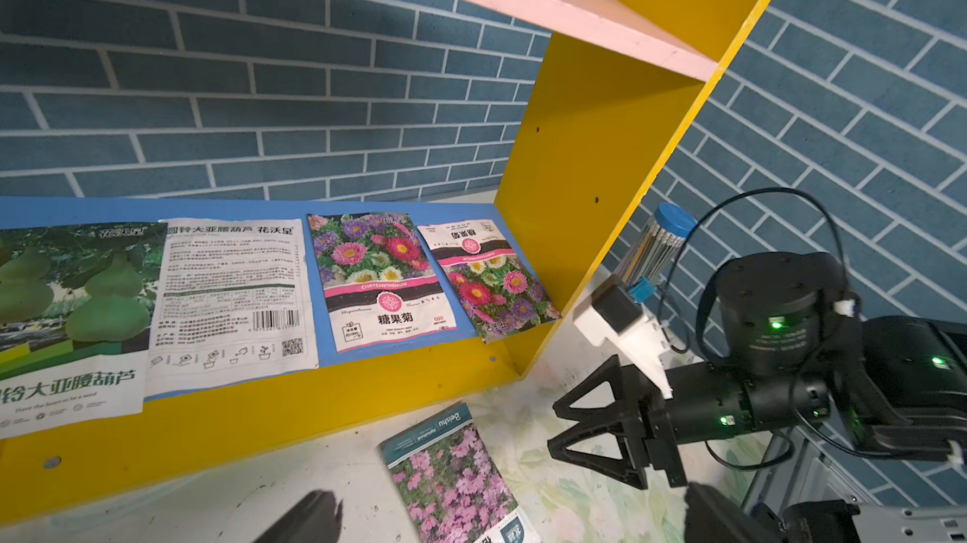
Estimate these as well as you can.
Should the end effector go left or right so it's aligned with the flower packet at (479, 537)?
left
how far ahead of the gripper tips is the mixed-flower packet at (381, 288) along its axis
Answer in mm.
262
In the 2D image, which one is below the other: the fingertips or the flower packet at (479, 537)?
the flower packet at (479, 537)
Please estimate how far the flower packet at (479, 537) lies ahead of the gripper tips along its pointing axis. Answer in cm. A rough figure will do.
17
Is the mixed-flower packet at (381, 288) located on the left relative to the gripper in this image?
yes
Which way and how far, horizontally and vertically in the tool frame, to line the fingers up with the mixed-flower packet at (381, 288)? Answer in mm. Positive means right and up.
(-127, -79)
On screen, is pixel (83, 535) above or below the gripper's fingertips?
below
